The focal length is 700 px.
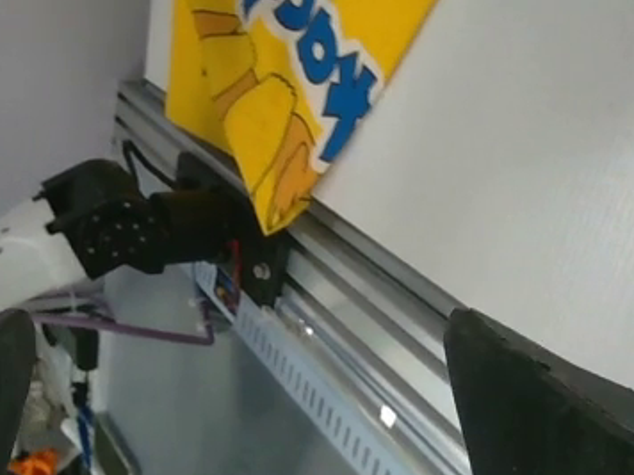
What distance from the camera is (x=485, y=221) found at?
1.216 feet

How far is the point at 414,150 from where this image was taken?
16.15 inches

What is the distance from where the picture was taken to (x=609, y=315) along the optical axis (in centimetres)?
31.7

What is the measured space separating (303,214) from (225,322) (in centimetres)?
16.3

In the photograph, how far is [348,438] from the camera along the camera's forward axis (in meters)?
0.486

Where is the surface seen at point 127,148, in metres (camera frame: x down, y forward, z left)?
(-0.104, 0.800, 0.222)

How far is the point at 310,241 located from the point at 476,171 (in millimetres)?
166

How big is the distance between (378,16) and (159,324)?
466 mm

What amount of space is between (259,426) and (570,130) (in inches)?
14.86

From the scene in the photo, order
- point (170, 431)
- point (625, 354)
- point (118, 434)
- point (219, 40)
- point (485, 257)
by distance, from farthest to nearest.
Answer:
point (118, 434)
point (170, 431)
point (219, 40)
point (485, 257)
point (625, 354)

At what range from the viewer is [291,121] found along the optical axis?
0.499 m

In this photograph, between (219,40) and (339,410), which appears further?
(219,40)

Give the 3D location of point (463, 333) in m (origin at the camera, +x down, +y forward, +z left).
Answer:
(0.019, 0.141, -0.029)

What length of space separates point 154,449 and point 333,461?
38.6cm

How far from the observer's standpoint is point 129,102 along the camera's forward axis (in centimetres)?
79.3

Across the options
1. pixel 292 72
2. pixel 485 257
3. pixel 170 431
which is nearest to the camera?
pixel 485 257

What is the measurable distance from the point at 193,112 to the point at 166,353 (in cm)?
27.3

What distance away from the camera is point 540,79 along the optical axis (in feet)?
1.089

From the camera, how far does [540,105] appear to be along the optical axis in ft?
1.095

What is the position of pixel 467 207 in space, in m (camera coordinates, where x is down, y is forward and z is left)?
(-0.016, 0.380, -0.079)

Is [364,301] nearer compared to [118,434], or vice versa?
[364,301]

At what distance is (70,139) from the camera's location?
81.4 cm

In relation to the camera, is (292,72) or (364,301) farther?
(292,72)
